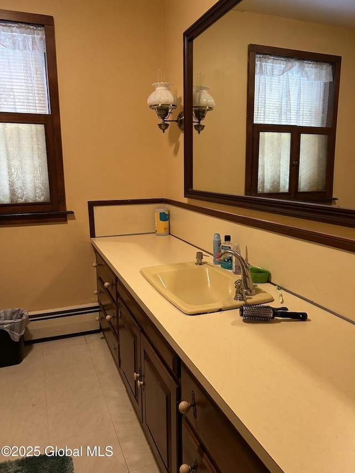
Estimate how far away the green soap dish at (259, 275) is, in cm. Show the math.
Edges: (250, 274), (270, 274)
Physical size across the view ≈ 8.7 cm
Size in the image = 270 − 250 = 20 px
Focal length ≈ 360 px
Distance from the camera = focal length × physical size ÷ size in the image = 360 × 8.7 ÷ 20 = 156.6 cm
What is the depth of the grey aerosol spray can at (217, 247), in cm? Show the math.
Edges: (216, 233), (216, 264)
Physical size across the view ≈ 16.5 cm
Size in the image = 264 − 233 = 31 px
Distance from the camera = focal length × physical size ÷ size in the image = 360 × 16.5 ÷ 31 = 191.6 cm
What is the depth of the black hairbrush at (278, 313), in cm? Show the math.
Edges: (239, 313), (307, 313)
Physical size across the view ≈ 22.3 cm
Size in the image = 307 − 239 = 68 px
Distance from the camera = focal length × physical size ÷ size in the image = 360 × 22.3 ÷ 68 = 118.1 cm
